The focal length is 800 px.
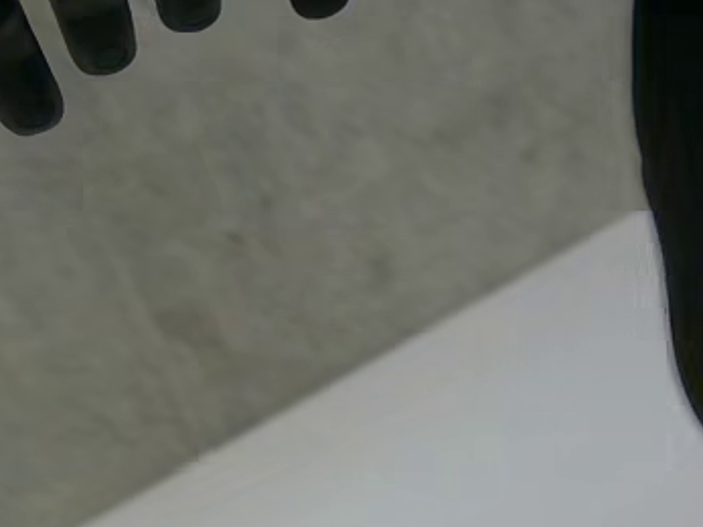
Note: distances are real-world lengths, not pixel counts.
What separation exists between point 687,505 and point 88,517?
0.432 metres

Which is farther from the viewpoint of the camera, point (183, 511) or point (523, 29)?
point (523, 29)

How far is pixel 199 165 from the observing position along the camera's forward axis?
2.147ft

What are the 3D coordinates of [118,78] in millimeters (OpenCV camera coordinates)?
(-182, -144, 628)

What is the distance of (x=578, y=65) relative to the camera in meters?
0.827

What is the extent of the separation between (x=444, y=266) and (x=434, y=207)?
0.056 m

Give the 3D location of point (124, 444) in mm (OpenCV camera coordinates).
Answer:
(-180, 144, 620)

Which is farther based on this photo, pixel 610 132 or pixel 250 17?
pixel 610 132

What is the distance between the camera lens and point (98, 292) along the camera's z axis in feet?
2.020

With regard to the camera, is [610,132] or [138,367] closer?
[138,367]

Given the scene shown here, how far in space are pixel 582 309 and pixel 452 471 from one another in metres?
0.239

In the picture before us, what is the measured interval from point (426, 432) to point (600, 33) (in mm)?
491

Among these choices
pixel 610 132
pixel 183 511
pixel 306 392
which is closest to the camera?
pixel 183 511

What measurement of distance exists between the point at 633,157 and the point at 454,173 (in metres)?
0.229

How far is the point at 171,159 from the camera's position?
644mm

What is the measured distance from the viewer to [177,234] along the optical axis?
64.4 cm

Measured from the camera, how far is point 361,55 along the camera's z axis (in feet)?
2.363

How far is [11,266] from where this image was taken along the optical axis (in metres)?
0.589

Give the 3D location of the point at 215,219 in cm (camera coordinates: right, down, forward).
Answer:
(-11.2, -3.5, 65.9)

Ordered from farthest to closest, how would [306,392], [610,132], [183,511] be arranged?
[610,132] → [306,392] → [183,511]

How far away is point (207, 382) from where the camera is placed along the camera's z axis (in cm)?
65.1

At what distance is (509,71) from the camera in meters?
0.789

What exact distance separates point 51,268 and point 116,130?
0.118 m
